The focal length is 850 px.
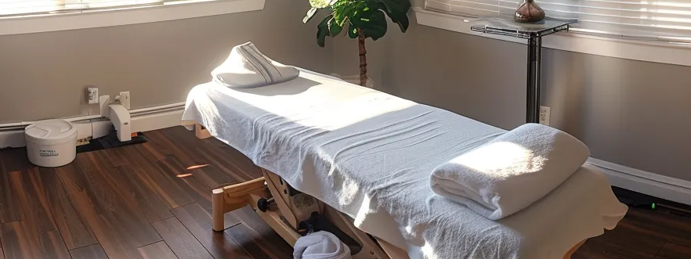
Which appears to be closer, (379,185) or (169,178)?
(379,185)

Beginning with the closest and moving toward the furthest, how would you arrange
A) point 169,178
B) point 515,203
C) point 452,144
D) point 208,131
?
point 515,203, point 452,144, point 208,131, point 169,178

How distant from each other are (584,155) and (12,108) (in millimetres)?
3238

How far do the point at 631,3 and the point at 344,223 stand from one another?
176cm

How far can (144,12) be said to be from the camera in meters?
4.88

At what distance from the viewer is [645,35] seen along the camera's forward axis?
380cm

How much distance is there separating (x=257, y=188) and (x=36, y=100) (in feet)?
5.79

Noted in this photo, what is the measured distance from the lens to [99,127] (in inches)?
191

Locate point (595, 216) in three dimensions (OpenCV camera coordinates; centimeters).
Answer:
(74, 26, 255)

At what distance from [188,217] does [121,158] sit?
1000 millimetres

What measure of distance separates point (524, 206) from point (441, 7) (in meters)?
2.64

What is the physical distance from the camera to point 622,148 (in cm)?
401

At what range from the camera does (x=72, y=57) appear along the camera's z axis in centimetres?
474

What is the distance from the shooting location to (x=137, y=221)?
3681mm

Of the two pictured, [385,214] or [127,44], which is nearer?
[385,214]

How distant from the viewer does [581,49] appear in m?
4.03

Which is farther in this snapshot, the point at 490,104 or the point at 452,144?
the point at 490,104

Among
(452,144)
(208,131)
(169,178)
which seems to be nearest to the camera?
(452,144)

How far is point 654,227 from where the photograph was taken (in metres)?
3.57

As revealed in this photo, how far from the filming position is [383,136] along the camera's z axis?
118 inches

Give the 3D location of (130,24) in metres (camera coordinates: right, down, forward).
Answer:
(-1.23, -0.60, 4.86)

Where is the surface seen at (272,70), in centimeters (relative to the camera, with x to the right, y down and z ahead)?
(-32, -26, 376)

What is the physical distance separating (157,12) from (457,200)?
9.87 ft
